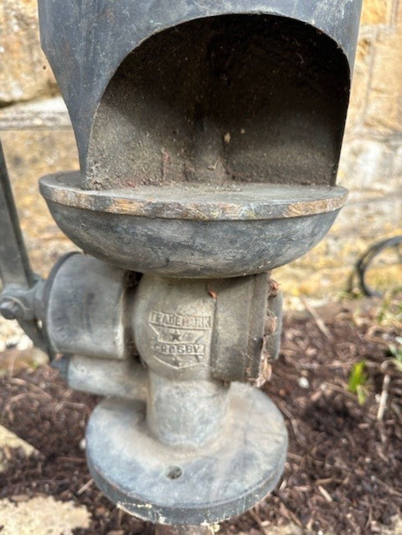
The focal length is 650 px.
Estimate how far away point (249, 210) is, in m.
0.303
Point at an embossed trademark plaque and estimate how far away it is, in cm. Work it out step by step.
Pixel: (181, 337)
Edges: (149, 323), (209, 347)
Apparent span = sqrt((209 - 149)**2 + (347 - 323)**2) = 65 px
Physical span ~ 3.8 cm
Distance from the camera = focal length * physical span / apparent span = 650 * 3.8 / 65 = 38.0 cm
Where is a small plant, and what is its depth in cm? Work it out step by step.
Pixel: (358, 381)
Edges: (357, 362), (359, 404)
Apparent span = sqrt((359 - 357)**2 + (404 - 362)**2) = 42 px
Physical span ~ 3.6 cm
Distance from the camera = focal length * physical span / apparent span = 650 * 3.6 / 42 = 55.7 cm
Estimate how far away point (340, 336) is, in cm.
63.8
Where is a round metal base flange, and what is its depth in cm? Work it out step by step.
Pixel: (187, 472)
Edges: (89, 467), (284, 456)
Apparent span = sqrt((284 - 89)**2 + (467 - 456)**2) = 195 px
Physical span ~ 12.3 cm
Distance from the camera = focal length * physical span / apparent span = 650 * 12.3 / 195 = 41.0 cm
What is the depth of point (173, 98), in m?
0.360
